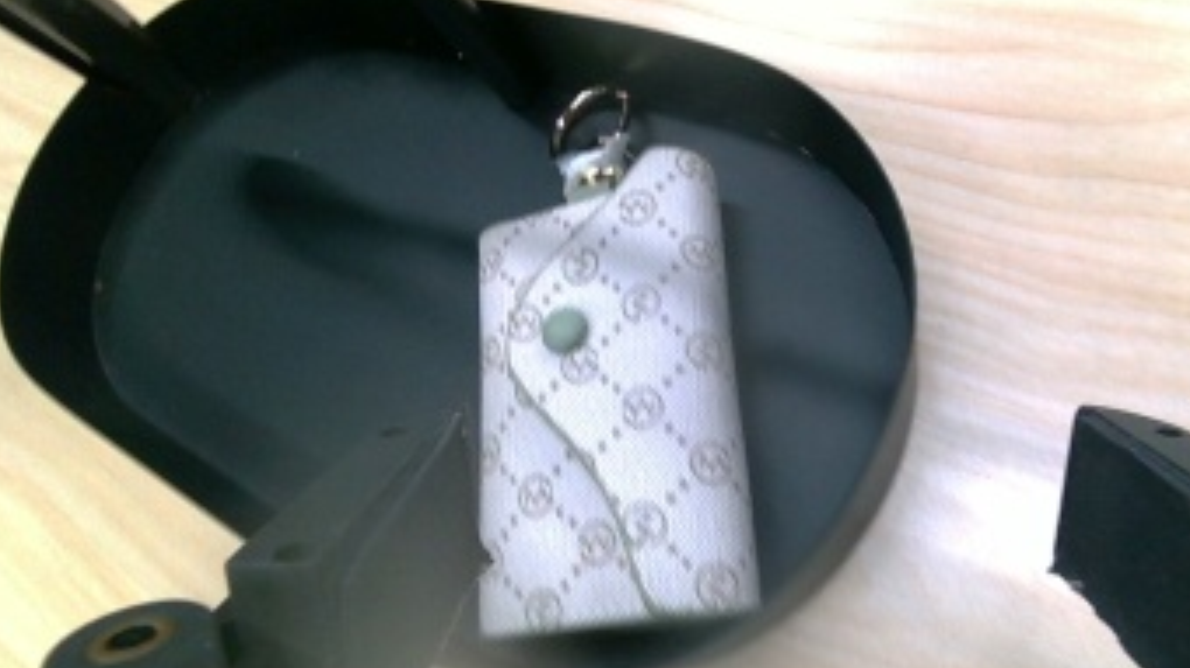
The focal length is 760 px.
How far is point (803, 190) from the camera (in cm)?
19.0
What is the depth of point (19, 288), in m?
0.239
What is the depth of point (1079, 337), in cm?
16.4
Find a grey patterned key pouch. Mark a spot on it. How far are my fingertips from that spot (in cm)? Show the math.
Where the fingertips would meet: at (759, 442), depth ≈ 11.2 cm
Grey patterned key pouch: at (614, 494), depth ≈ 15.8 cm
Ahead = object depth − fingertip depth = 15.8 − 11.2 = 4.6 cm
Right of the fingertips ≈ -2.6 cm
Down from the fingertips ≈ 1.4 cm
Distance = √(ahead² + right² + down²) = √(4.6² + (-2.6)² + 1.4²) = 5.5 cm
